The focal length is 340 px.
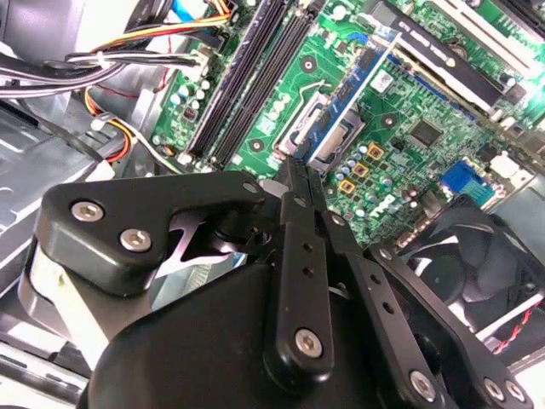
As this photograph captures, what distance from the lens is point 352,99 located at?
174mm

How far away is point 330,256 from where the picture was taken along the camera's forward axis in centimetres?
11.2

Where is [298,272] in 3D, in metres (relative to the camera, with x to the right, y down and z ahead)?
(0.007, 0.017, 0.084)

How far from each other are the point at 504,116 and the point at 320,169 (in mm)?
132

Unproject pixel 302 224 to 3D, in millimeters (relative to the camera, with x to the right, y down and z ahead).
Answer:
(10, 8, 113)

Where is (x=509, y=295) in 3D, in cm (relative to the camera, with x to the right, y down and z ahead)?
(11.7, 4.6, 16.4)

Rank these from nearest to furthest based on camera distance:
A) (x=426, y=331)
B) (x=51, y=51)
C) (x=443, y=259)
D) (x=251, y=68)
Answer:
(x=426, y=331), (x=443, y=259), (x=251, y=68), (x=51, y=51)

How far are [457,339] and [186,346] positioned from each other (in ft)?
0.25

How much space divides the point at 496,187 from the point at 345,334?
0.23m

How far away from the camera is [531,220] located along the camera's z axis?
0.699 feet

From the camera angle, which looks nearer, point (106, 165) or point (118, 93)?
point (106, 165)

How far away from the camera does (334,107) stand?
18.4cm

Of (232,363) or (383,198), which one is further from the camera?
(383,198)

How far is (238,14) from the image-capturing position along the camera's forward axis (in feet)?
0.74

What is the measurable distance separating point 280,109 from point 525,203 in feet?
0.60

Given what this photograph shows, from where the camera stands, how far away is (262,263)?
9.3 cm

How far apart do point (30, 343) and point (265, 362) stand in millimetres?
241

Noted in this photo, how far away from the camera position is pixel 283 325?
0.217 feet

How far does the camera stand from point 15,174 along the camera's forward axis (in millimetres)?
191

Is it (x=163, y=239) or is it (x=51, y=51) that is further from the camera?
(x=51, y=51)

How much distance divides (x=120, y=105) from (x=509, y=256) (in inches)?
11.87

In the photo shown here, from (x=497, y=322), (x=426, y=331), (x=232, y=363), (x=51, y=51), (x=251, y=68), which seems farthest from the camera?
(x=51, y=51)

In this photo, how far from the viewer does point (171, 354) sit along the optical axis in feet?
0.19
